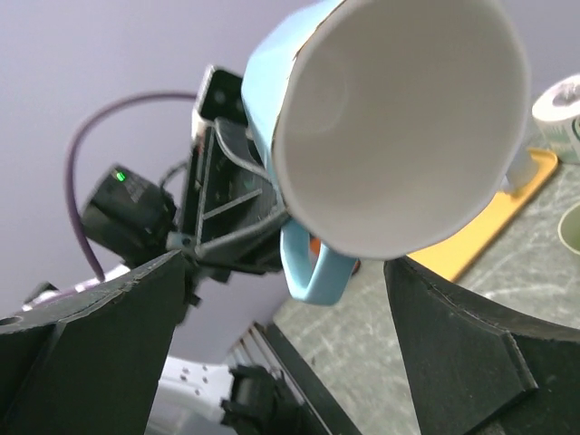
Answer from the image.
the mug @ <410, 111> separation from fingertips: 3 inches
the handle @ <321, 285> horizontal side vs hand: right
